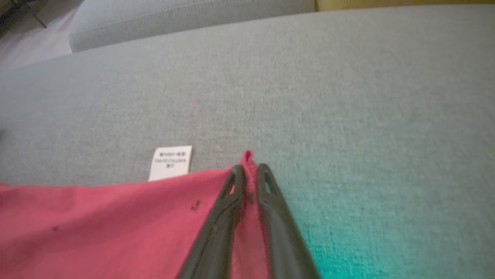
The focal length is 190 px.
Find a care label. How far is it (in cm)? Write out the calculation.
Pixel: (170, 162)
Edge pixels: (151, 164), (190, 161)
Apparent size = √((190 - 151)² + (164 - 161)²) = 39 px
Real size ≈ 2.7 cm
Distance from the camera = focal length × real size / apparent size = 190 × 2.7 / 39 = 13.2 cm
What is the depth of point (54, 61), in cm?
25.0
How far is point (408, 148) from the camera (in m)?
0.108
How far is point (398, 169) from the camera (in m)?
0.104
